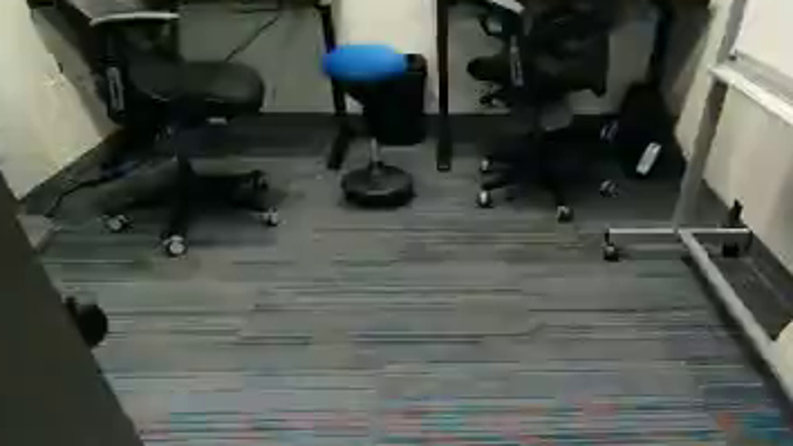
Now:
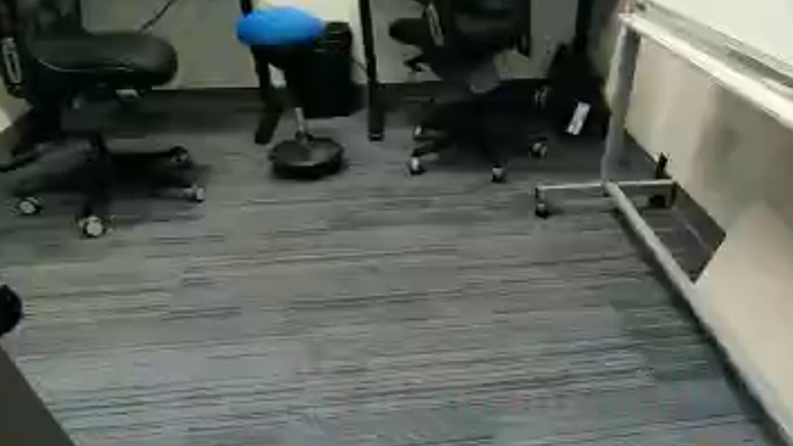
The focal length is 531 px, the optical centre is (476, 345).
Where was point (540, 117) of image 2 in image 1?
[610, 155]
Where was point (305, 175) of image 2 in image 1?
[376, 204]
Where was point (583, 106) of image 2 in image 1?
[654, 146]
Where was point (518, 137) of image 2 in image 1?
[587, 176]
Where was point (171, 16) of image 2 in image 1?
[259, 44]
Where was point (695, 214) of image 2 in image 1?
[771, 266]
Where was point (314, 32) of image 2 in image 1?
[397, 68]
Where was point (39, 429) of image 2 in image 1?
out of view
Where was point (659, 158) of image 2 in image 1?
[734, 204]
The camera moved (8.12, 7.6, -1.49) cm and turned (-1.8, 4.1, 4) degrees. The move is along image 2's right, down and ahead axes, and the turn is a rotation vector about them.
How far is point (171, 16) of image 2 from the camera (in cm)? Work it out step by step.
Same point in image 1: (259, 44)
Lens distortion: small
With the camera's turn undone = (259, 44) rotated by (1.8, -4.1, -4) degrees = (186, 29)
Shift in x = 186 − 171 = 15 px
Pixels from centre = 186 − 476 = -290 px
Depth = (focal length × move right − pixels from centre × move ahead) ÷ shift = (531 × 8.12 − (-290) × (-1.49)) ÷ 15 = (4311.72 − 432.1) ÷ 15 = 3879.62 ÷ 15 = 258.6 cm
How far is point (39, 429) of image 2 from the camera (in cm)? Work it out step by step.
Same point in image 1: out of view, so can't triangulate
Depth ≈ 95.4 cm
